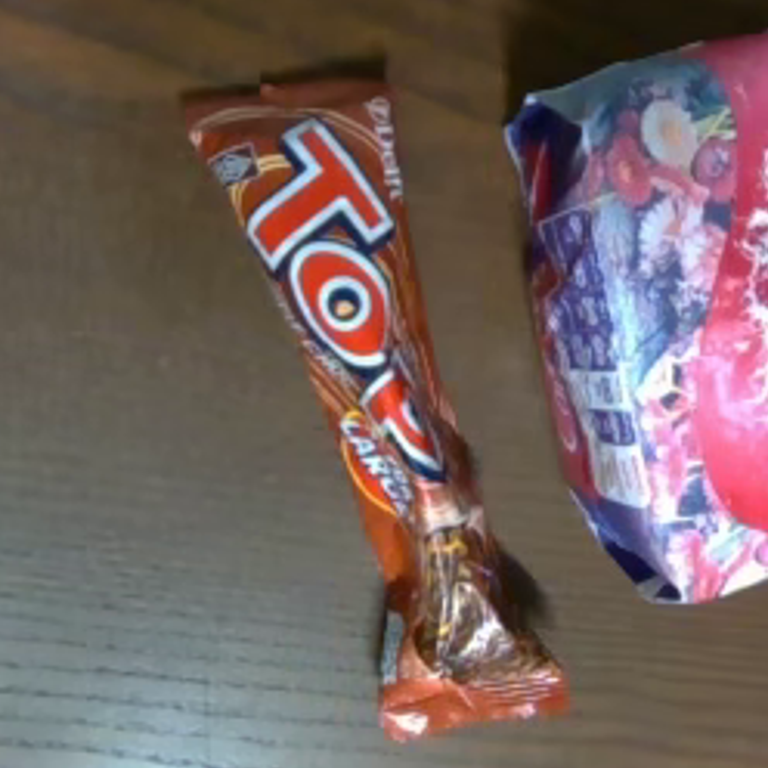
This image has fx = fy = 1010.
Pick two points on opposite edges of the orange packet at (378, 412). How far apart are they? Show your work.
True span ≈ 17.0 cm
Endpoints: (281, 88), (471, 723)
Apparent span = √((471 - 281)² + (723 - 88)²) = 663 px
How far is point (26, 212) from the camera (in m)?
0.240
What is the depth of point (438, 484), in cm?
25.1
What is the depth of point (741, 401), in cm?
23.9
